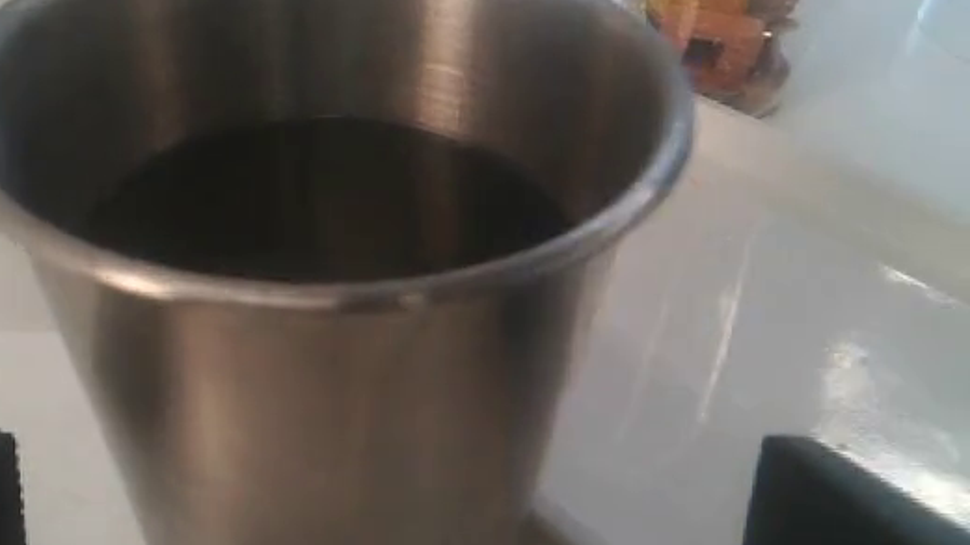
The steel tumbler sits 1.8 in from the gripper's fingertips.
